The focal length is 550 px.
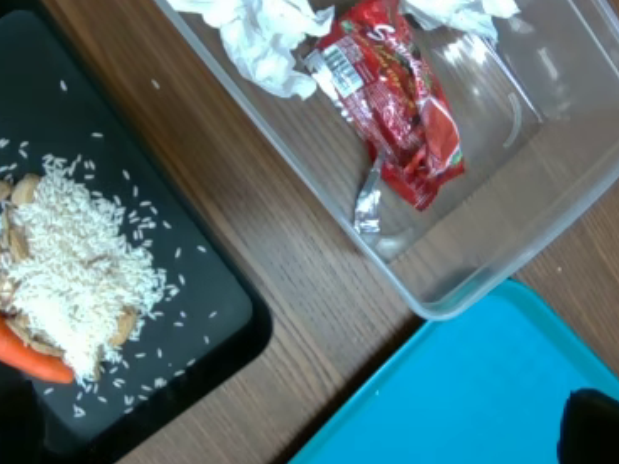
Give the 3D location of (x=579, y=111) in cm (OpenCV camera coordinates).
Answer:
(17.3, -7.7, 34.9)

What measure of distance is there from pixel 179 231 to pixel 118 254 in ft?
0.133

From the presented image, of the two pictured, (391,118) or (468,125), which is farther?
(468,125)

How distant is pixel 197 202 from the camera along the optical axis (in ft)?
1.184

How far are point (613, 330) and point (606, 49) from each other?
22.7 cm

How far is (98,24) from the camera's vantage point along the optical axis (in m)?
0.338

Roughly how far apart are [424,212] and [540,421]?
186 mm

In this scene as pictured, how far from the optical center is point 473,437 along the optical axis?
0.410 meters

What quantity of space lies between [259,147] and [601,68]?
211mm

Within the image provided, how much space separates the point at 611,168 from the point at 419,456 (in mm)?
242

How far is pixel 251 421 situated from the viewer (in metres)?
0.383

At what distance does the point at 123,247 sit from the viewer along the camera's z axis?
350 millimetres

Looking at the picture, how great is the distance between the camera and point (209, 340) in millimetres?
369

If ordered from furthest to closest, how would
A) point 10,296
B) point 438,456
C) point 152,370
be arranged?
point 438,456, point 152,370, point 10,296

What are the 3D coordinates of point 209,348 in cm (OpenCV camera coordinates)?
(-6.8, 7.9, 36.9)

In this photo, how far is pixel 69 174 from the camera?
13.44 inches

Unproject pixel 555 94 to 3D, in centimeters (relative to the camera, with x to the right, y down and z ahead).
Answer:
(16.3, -9.1, 36.0)

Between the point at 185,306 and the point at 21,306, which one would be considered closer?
the point at 21,306

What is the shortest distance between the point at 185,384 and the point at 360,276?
0.454 ft

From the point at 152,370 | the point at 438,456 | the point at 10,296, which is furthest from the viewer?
the point at 438,456

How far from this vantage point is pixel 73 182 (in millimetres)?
341

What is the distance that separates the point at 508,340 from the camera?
404 mm
